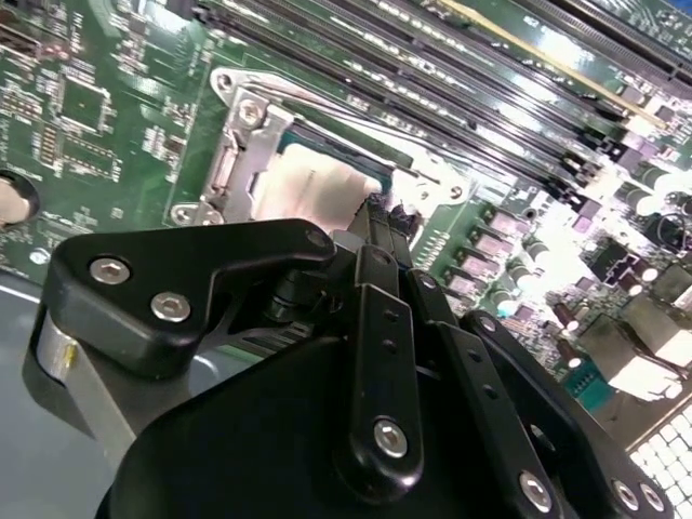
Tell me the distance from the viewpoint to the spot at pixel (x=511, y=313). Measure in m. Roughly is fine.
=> Around 0.18 meters.
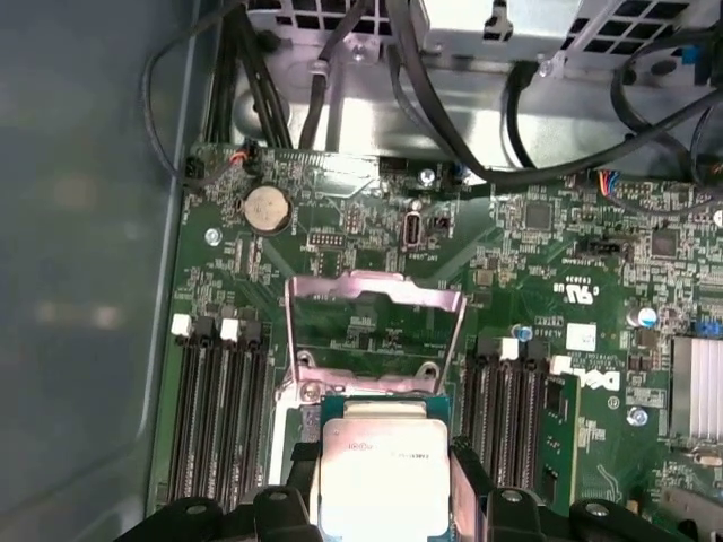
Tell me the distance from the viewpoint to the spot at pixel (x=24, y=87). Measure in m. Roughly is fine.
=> Around 0.11 meters.
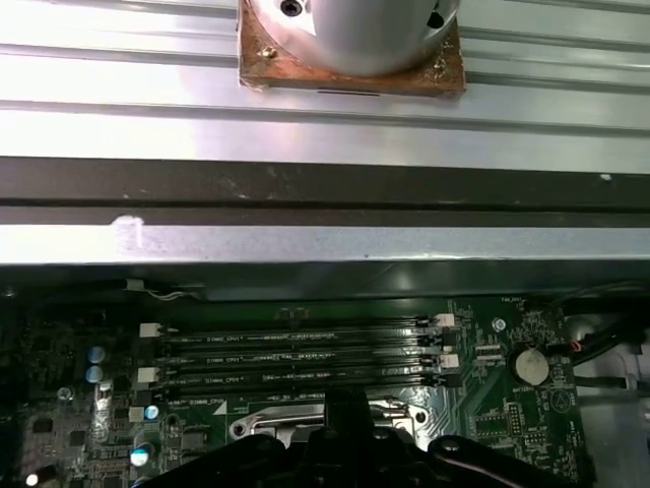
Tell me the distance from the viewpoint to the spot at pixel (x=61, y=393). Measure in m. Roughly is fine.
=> Around 0.19 meters.
